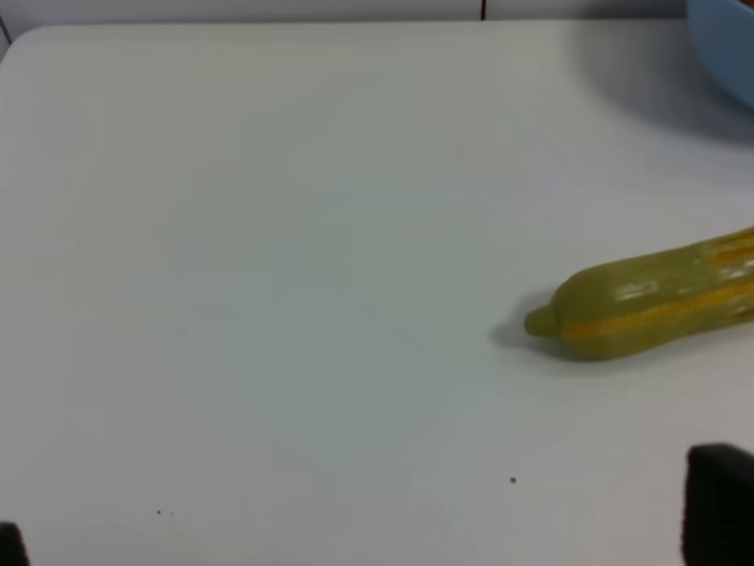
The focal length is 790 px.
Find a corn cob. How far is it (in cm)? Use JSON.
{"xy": [661, 307], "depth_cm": 35.6}
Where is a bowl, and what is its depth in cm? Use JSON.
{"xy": [736, 47], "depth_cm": 46.8}
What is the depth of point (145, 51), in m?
0.588
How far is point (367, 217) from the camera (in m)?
0.458
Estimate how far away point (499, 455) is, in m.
0.353
